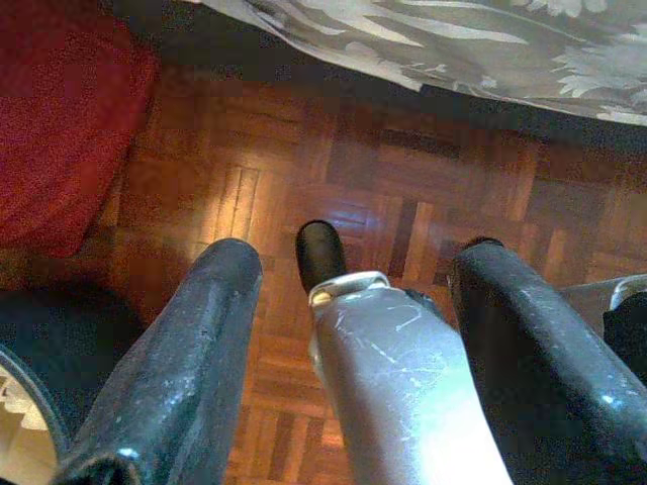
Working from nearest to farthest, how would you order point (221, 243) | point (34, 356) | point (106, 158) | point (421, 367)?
point (221, 243) < point (421, 367) < point (34, 356) < point (106, 158)

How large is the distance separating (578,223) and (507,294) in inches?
27.95

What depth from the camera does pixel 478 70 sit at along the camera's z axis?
1.267ft

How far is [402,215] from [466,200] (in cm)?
10.7

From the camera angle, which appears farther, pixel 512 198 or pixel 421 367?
pixel 512 198

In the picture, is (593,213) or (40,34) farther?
(593,213)

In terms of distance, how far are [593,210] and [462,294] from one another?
0.706m

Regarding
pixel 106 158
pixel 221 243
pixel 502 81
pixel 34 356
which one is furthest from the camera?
pixel 106 158

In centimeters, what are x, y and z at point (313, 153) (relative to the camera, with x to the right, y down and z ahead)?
(-2.0, -13.9, 63.9)

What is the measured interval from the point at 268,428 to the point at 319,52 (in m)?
0.588

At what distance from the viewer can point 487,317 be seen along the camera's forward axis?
81 mm

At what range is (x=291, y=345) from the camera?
67.2 centimetres

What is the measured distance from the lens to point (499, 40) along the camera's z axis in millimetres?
329

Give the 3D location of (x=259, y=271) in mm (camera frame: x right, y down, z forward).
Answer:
(-16, 7, 98)

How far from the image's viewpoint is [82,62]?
17.30 inches

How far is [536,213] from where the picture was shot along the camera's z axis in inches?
26.23

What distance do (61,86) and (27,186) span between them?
0.368 ft

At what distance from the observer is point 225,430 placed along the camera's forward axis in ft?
0.227

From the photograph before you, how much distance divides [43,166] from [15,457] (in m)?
0.357

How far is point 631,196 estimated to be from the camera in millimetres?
665

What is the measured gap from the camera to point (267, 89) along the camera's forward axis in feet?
2.045

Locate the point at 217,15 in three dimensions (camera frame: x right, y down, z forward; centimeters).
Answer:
(-10.1, -21.1, 37.7)

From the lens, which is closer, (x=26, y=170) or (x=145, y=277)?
(x=26, y=170)
